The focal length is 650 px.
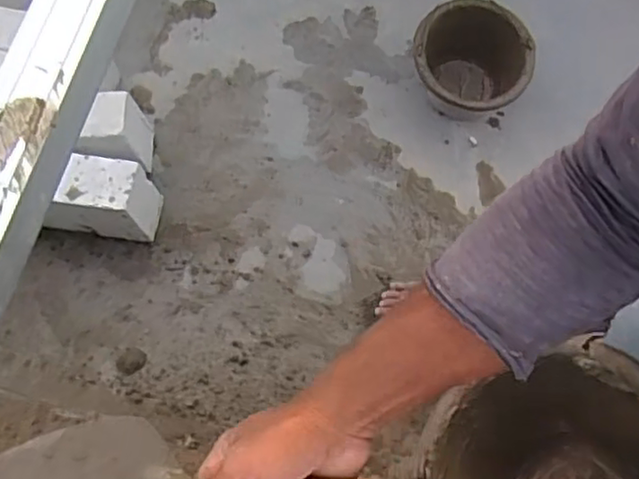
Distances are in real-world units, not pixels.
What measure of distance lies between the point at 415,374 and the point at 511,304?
0.079 m

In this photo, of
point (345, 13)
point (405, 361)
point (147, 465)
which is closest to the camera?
point (405, 361)

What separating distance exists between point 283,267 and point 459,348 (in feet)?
3.096

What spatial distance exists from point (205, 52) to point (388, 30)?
424 millimetres

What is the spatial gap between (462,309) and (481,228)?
5.2 centimetres

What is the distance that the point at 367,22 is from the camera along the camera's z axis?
1.481 metres

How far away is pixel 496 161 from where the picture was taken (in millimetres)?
1375

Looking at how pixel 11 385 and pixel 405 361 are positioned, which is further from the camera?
pixel 11 385

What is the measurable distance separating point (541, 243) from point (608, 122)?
0.260ft

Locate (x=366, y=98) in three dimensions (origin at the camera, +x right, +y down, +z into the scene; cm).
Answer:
(10.7, -32.1, 142.9)

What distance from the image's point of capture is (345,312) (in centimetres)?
132.2

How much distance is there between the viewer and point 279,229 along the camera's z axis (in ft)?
4.492

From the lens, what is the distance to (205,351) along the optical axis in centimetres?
130.0

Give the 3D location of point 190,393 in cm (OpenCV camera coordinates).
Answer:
(-24.1, 28.4, 127.0)

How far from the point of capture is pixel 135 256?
1.327 metres

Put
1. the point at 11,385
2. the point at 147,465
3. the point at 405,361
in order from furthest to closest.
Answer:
the point at 11,385 → the point at 147,465 → the point at 405,361

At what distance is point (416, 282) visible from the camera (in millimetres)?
1306

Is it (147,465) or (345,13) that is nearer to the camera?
(147,465)

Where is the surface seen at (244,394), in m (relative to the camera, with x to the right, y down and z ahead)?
(-0.140, 0.288, 1.275)

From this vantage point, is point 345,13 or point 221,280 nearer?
point 221,280

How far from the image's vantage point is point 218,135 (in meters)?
1.413

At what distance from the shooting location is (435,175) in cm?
138.3

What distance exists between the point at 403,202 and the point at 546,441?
72.5 centimetres
